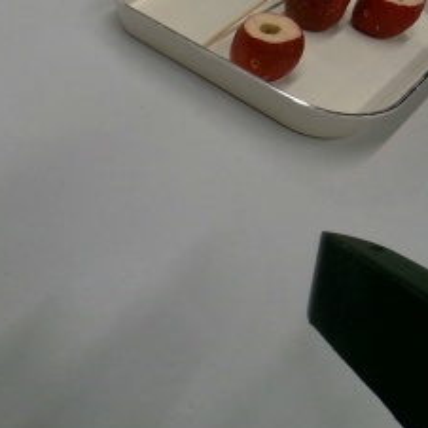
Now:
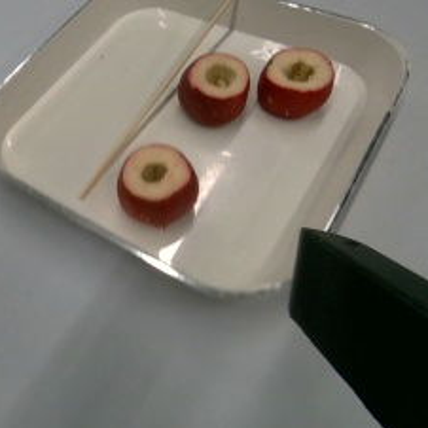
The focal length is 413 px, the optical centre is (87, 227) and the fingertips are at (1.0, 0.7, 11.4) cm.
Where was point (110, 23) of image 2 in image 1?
out of view
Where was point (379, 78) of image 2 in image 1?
out of view
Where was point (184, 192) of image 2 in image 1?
[295, 43]
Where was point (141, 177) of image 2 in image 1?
[259, 29]
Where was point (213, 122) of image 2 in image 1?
[313, 24]
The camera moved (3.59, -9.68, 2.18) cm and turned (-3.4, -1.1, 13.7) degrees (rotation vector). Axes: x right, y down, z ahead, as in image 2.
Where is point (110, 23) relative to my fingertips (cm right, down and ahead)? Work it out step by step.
In image 1: out of view, so can't triangulate
Estimated depth: about 22.8 cm
Right of the camera = (x - centre x) * depth / focal length = (110 - 87) * 22.8 / 413 = 1.3 cm
Down from the camera = (y - centre y) * depth / focal length = (23 - 227) * 22.8 / 413 = -11.3 cm
Offset = (right, down, depth) - fingertips = (1.3, -11.3, 22.8) - (1.0, 0.7, 11.4) = (0.3, -12.0, 11.4) cm
Is that point where the fingertips would close? no
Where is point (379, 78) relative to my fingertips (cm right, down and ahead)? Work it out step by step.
In image 1: out of view, so can't triangulate
Estimated depth: about 18.0 cm
Right of the camera: about 12.9 cm
Down from the camera: about -6.6 cm
Offset = (right, down, depth) - fingertips = (12.9, -6.6, 18.0) - (1.0, 0.7, 11.4) = (11.9, -7.3, 6.6) cm
Is that point where the fingertips would close? no
